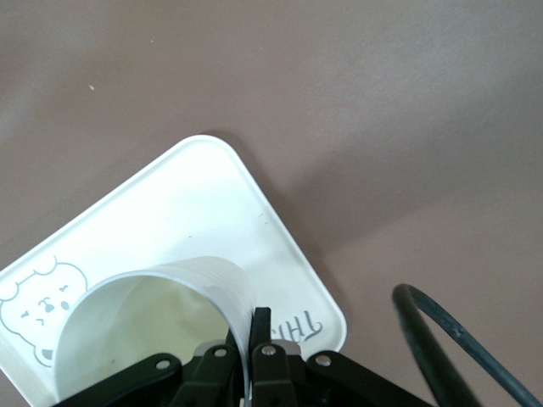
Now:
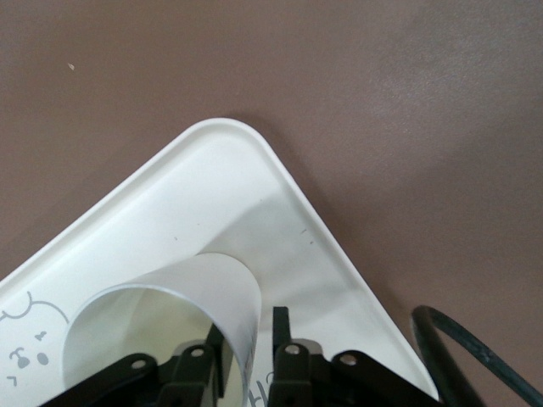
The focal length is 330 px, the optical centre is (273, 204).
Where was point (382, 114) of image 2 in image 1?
[316, 136]
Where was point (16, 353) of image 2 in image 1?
[44, 301]
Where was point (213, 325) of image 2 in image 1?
on the gripper
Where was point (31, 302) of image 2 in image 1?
[56, 263]
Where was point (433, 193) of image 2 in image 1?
[349, 192]
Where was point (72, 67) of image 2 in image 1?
[92, 88]
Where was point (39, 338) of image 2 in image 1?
[62, 290]
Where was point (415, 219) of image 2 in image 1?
[337, 209]
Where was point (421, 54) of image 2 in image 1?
[343, 97]
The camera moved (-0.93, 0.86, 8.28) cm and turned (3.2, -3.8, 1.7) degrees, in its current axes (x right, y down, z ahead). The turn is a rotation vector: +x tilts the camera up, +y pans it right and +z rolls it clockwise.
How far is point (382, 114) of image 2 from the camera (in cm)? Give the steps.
In image 1: (316, 136)
Lens distortion: small
Corrected for the turn = (316, 136) rotated by (-3.2, 3.8, -1.7) degrees = (336, 153)
Shift in x = 336 − 382 = -46 px
Pixels from centre = 336 − 273 = 63 px
Depth = (focal length × move right − pixels from centre × move ahead) ÷ shift = (330 × (-0.93) − 63 × 8.28) ÷ (-46) = (-306.9 − 521.64) ÷ (-46) = -828.54 ÷ (-46) = 18.0 cm
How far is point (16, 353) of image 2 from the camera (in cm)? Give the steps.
In image 1: (44, 301)
Lens distortion: small
Corrected for the turn = (44, 301) rotated by (-3.2, 3.8, -1.7) degrees = (74, 323)
Shift in x = 74 − 16 = 58 px
Pixels from centre = 74 − 273 = -199 px
Depth = (focal length × move right − pixels from centre × move ahead) ÷ shift = (330 × (-0.93) − (-199) × 8.28) ÷ 58 = (-306.9 − (-1647.72)) ÷ 58 = 1340.82 ÷ 58 = 23.1 cm
